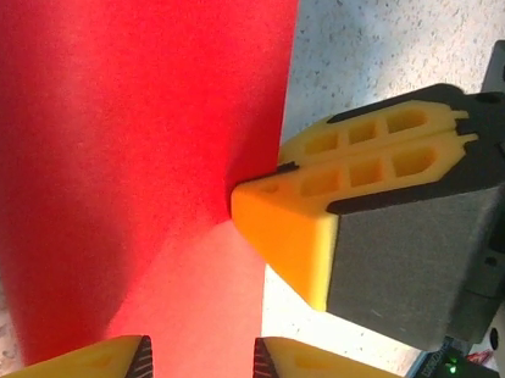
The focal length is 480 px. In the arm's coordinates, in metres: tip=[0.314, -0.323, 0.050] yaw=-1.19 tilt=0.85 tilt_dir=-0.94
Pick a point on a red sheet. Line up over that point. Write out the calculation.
Red sheet: at (118, 26)
Spot straight below the gripper: (109, 304)
Error right in the image ~ 0.002 m
Error up in the image ~ 0.063 m
Image right, in the arm's axes = (cos(yaw), sin(yaw)) = (cos(-1.19), sin(-1.19)) = (0.372, -0.928)
Image up, in the arm's axes = (-sin(yaw), cos(yaw)) = (0.928, 0.372)
Move = error right * image right + error up * image up = 0.002 * (0.372, -0.928) + 0.063 * (0.928, 0.372) = (0.059, 0.022) m
Goal = tip + move = (0.314, -0.323) + (0.059, 0.022) = (0.373, -0.301) m
Length of the move = sqrt(0.059**2 + 0.022**2) = 0.063 m
Lined up before moving (within 0.02 m)? 0.063 >= 0.02, so no
